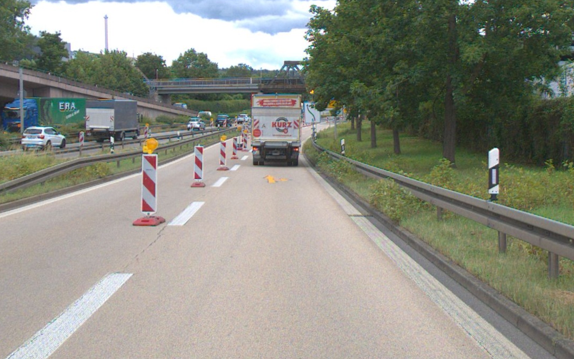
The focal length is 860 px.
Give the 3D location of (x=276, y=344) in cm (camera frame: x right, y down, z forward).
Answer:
(-8, 124, 687)

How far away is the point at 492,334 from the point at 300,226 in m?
9.06

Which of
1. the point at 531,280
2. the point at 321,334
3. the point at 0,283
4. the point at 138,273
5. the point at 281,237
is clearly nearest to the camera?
the point at 321,334

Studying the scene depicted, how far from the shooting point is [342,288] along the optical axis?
9.48 meters

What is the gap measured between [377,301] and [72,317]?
2.97 metres

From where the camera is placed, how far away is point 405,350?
261 inches

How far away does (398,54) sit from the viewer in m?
29.2

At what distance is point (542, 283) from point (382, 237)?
6.12m

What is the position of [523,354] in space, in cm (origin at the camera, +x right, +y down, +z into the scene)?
(178, 126, 652)

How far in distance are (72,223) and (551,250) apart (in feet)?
33.1

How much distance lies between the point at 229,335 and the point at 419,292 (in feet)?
9.41

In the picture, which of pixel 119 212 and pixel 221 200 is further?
pixel 221 200

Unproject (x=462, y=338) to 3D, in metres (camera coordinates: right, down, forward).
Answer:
(1.43, 1.23, 7.05)

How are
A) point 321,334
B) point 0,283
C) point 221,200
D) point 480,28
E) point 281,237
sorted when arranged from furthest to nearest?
1. point 480,28
2. point 221,200
3. point 281,237
4. point 0,283
5. point 321,334

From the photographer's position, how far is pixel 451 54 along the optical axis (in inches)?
1209

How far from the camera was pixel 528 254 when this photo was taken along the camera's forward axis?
10.7 meters

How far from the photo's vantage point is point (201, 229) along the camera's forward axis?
15570mm

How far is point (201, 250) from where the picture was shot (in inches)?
496

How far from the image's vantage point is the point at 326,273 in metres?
10.5

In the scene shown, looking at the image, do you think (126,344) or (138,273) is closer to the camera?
(126,344)

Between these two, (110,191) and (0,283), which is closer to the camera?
(0,283)

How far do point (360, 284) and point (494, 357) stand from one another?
3316 millimetres

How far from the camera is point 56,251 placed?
12337mm
